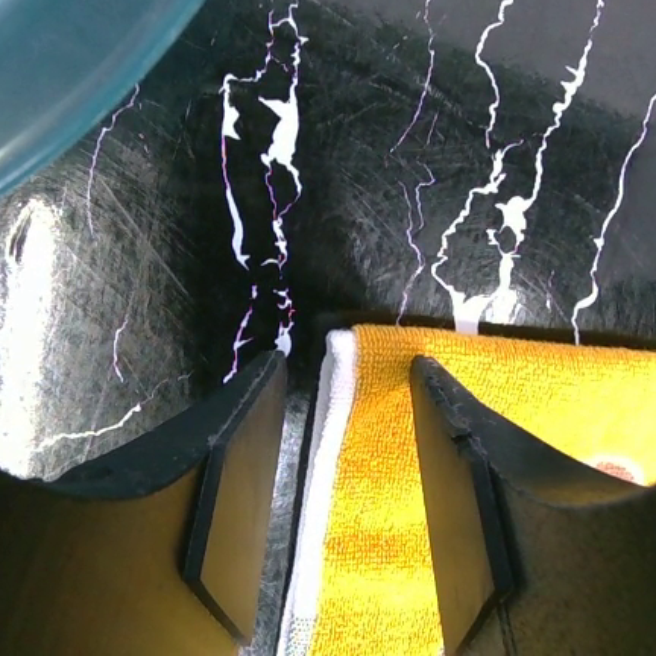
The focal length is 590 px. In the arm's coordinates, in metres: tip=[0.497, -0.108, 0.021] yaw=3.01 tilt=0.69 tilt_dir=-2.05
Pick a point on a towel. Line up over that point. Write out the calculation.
Towel: at (647, 416)
Spot straight below the gripper: (346, 372)
Offset right in the image ~ 0.091 m
Offset up in the image ~ -0.019 m
Image right, in the arm's axes = (cos(yaw), sin(yaw)) = (cos(3.01), sin(3.01)) = (-0.991, 0.131)
Image up, in the arm's axes = (-sin(yaw), cos(yaw)) = (-0.131, -0.991)
Move = offset right * image right + offset up * image up = 0.091 * (-0.991, 0.131) + (-0.019) * (-0.131, -0.991) = (-0.088, 0.031) m
Target = tip + move = (0.497, -0.108) + (-0.088, 0.031) = (0.409, -0.077) m
Length of the move = sqrt((-0.088)**2 + 0.031**2) = 0.093 m
Lined up before the move (within 0.02 m)? 0.093 >= 0.02, so no
